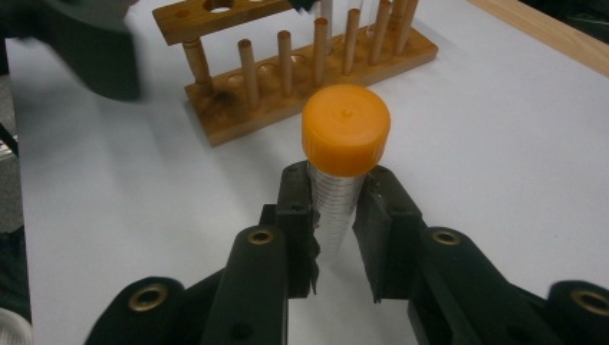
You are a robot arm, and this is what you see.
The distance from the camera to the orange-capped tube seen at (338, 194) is 8.2 centimeters.
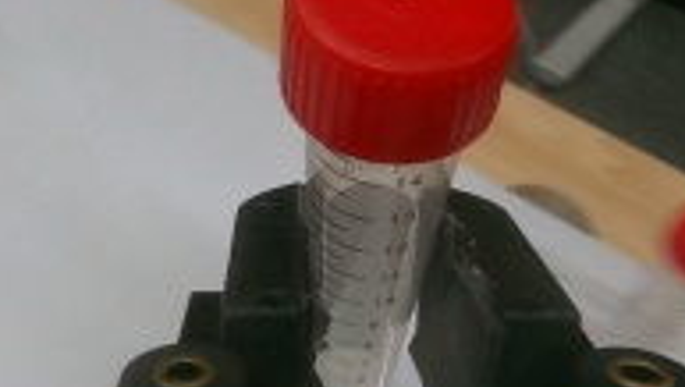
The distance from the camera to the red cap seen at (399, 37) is 5.7 centimeters.
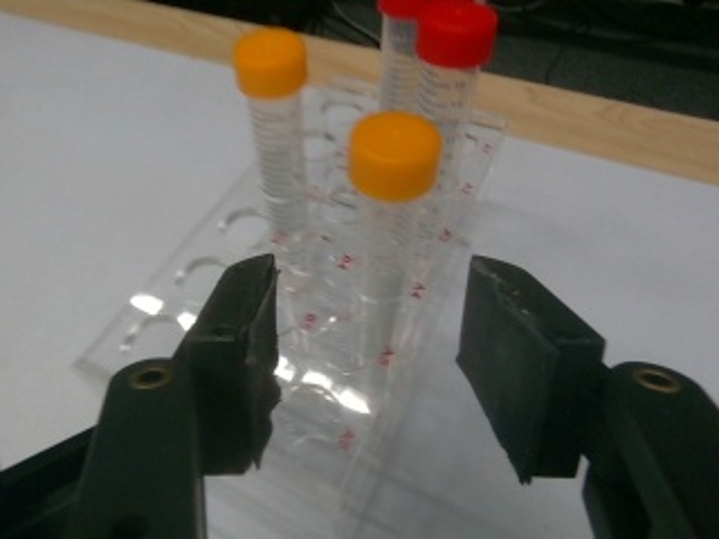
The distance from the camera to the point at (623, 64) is 149.3 centimeters.
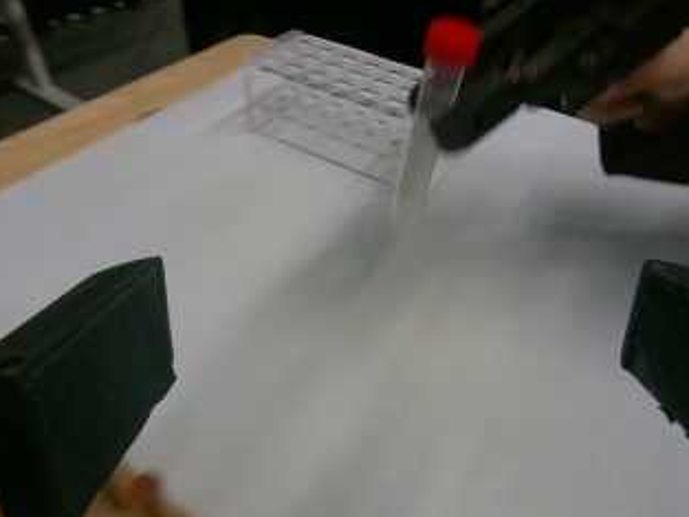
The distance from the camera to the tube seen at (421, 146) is 23.1 centimeters.
